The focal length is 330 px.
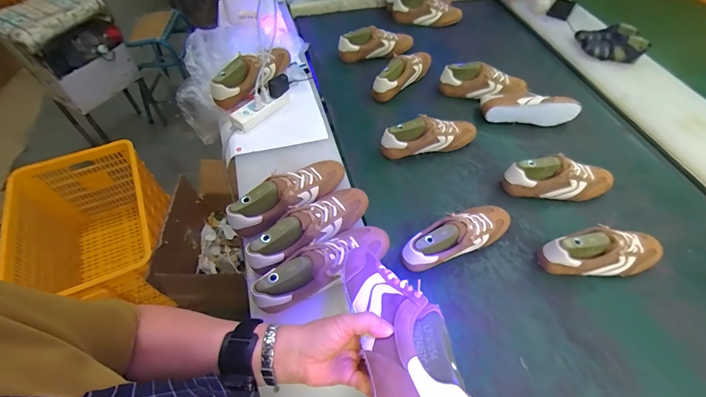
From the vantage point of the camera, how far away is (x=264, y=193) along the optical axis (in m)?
0.610

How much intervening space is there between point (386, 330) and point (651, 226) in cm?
76.9

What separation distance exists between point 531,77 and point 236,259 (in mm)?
1384

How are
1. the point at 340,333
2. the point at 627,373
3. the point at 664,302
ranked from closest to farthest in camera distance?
the point at 340,333 → the point at 627,373 → the point at 664,302

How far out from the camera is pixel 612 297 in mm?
667

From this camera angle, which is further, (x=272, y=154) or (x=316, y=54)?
(x=316, y=54)

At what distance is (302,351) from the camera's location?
340 mm

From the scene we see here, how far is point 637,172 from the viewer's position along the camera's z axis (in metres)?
0.870

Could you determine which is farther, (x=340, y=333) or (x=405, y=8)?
(x=405, y=8)

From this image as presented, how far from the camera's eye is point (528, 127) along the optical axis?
95.1cm

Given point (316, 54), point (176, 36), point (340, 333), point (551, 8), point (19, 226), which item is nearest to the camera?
point (340, 333)

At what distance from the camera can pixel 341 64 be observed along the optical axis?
1.100 meters

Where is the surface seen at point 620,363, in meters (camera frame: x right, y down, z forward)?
(0.484, 0.298, 0.597)

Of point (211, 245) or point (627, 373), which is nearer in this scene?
point (627, 373)

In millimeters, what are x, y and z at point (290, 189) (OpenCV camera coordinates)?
(-118, -17, 620)

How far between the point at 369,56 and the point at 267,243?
77.6 centimetres

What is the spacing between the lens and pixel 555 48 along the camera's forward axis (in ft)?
3.914

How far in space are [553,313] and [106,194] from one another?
5.844 ft

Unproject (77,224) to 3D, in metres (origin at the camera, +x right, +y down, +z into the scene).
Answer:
(-1.262, 0.118, 1.512)

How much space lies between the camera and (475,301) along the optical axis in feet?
2.111

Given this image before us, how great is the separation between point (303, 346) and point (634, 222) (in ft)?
2.692

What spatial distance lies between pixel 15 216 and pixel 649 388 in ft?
6.881

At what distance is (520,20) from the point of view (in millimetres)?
1303
